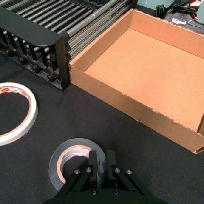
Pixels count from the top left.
the silver tape seen at (70, 163) behind the surface at (139, 189) (depth) (cm) ... 4.8
the surface at (112, 83) behind the surface at (117, 126) (depth) (cm) ... 4.4
the surface at (175, 108) behind the surface at (21, 141) (depth) (cm) ... 4.7
